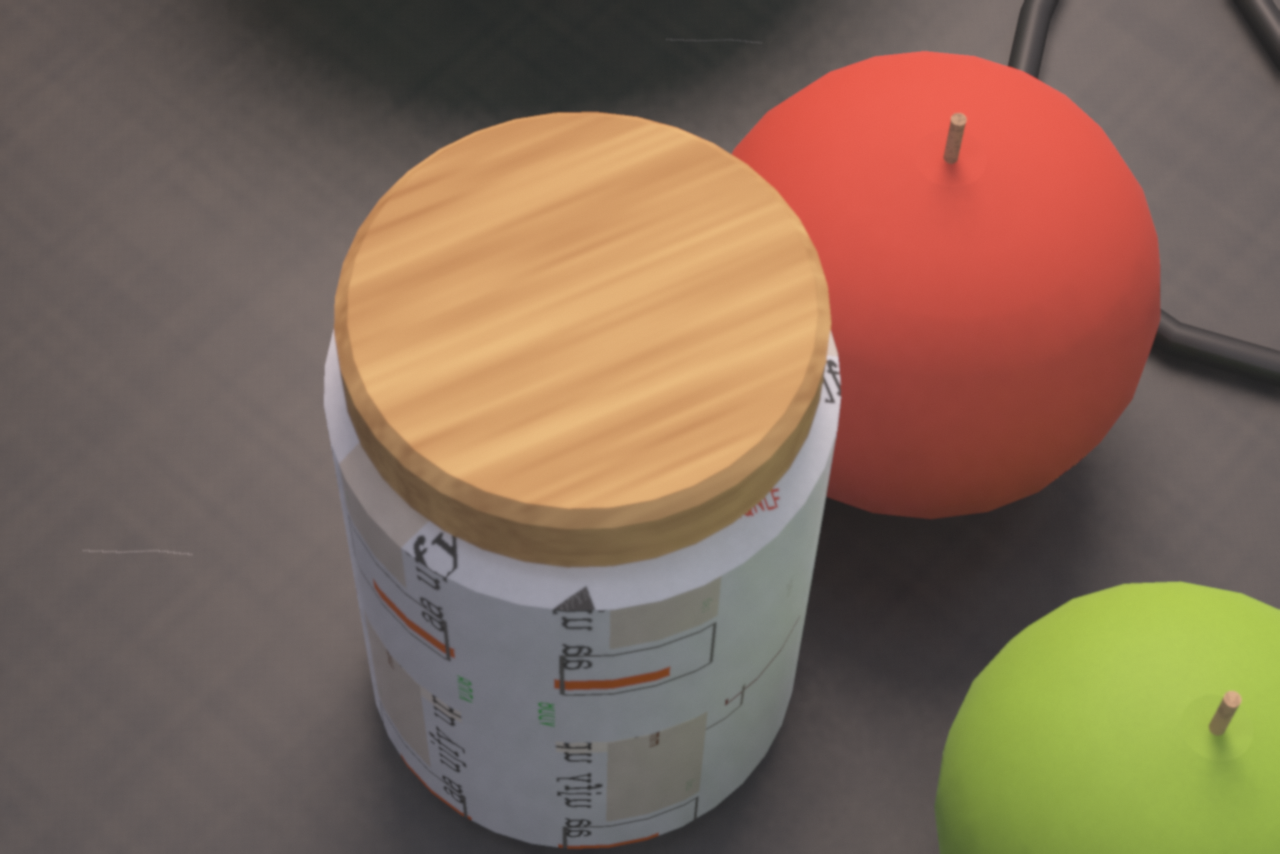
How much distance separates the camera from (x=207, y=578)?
0.449 meters

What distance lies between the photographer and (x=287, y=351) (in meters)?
0.474

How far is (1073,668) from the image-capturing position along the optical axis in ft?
1.232

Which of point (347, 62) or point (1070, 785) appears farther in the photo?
point (347, 62)

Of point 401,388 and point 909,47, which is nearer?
point 401,388

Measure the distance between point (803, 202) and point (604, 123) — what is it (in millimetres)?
60

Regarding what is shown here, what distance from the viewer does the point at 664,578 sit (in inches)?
13.46

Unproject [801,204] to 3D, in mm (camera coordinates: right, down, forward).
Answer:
(26, -36, 409)

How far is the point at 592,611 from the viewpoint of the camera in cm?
34.2

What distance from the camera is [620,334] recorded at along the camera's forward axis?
340 mm

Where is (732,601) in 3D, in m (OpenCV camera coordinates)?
(0.013, 0.025, 0.354)

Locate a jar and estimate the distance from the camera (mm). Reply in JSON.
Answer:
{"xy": [582, 470], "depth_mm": 330}

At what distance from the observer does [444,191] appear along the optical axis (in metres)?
0.352

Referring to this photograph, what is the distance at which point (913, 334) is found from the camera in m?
0.401

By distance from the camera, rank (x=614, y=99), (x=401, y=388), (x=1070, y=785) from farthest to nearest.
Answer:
(x=614, y=99)
(x=1070, y=785)
(x=401, y=388)

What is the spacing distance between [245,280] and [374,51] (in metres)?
0.060

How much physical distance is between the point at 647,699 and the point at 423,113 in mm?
174

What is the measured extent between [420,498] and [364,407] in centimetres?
1.4
